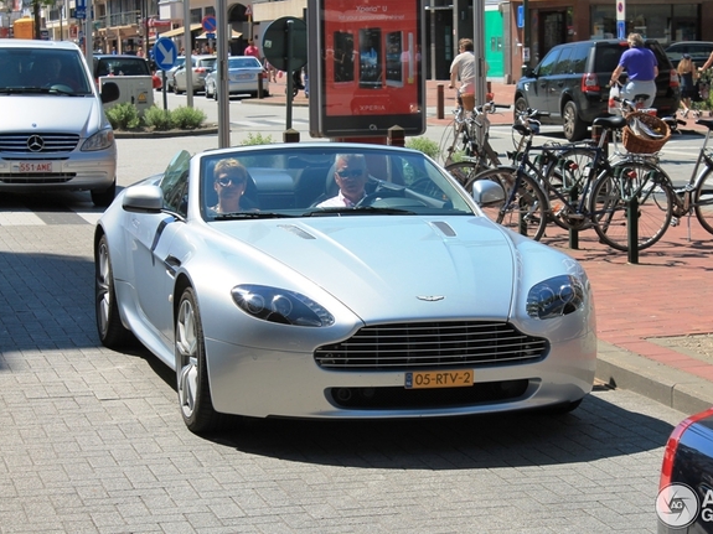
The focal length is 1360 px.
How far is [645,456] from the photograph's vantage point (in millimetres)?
6001

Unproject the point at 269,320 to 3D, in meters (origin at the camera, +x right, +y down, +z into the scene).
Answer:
(-0.37, 0.23, 5.85)

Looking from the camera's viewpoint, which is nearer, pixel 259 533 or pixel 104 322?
pixel 259 533

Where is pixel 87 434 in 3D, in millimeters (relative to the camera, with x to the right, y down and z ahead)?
(-1256, 782, 6344)

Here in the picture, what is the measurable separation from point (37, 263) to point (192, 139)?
56.5ft

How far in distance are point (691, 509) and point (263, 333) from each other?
3032mm

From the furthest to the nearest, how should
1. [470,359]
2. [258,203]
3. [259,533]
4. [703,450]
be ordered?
[258,203] → [470,359] → [259,533] → [703,450]

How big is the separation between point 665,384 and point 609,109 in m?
18.7

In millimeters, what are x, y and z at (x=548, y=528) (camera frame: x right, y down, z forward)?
(702, 956, 4952)

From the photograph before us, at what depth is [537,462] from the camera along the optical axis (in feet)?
19.3

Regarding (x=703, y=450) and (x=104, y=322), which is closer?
(x=703, y=450)

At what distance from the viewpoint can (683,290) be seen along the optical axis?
9.80 m

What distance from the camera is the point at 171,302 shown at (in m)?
6.77

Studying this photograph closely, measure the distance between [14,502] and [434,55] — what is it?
2200 inches

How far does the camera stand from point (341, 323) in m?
5.76

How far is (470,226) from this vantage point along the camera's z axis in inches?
276

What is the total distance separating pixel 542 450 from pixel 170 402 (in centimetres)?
202

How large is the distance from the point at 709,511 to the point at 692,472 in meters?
0.13

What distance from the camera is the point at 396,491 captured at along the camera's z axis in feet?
17.8

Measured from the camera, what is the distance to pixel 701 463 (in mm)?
3025

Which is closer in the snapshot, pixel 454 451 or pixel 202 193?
pixel 454 451

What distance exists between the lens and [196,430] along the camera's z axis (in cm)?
629

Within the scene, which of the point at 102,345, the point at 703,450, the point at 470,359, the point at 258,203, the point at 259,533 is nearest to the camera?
the point at 703,450
